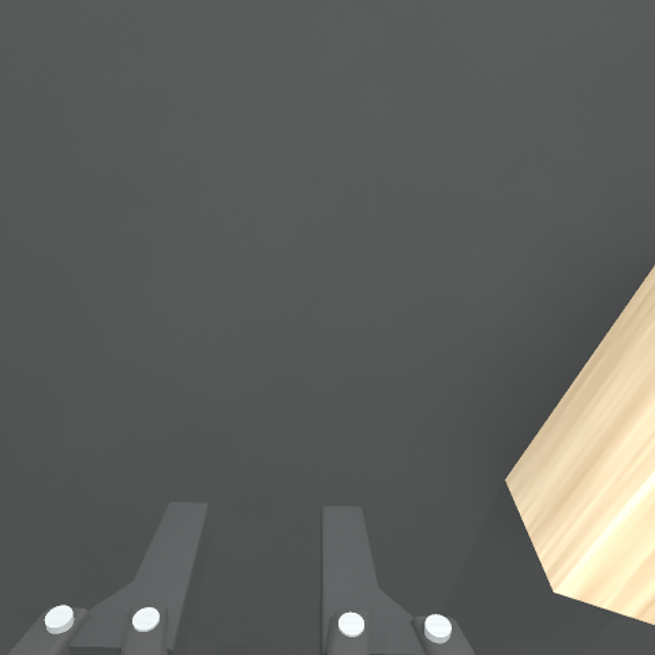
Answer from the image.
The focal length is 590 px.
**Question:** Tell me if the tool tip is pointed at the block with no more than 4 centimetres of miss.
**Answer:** No

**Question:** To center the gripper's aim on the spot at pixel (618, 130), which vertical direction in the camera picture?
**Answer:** Up

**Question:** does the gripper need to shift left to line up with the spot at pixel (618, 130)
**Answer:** No

